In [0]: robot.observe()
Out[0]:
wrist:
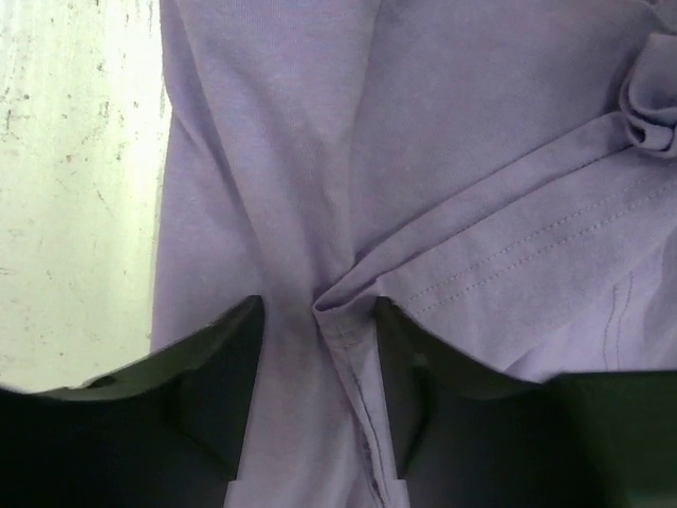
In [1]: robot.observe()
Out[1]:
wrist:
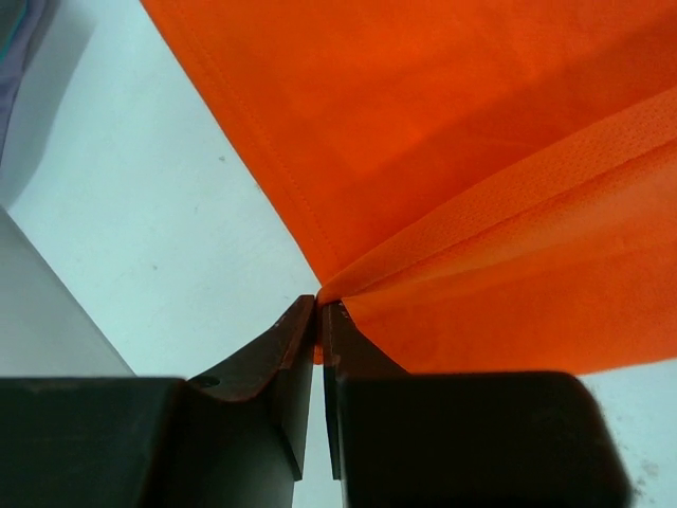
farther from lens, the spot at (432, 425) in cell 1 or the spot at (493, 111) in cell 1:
the spot at (493, 111) in cell 1
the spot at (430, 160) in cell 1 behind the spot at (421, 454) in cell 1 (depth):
14.2 cm
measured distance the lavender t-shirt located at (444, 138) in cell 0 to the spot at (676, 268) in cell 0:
12.3 cm
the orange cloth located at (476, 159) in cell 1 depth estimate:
16.5 cm
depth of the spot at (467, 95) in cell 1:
15.6 cm
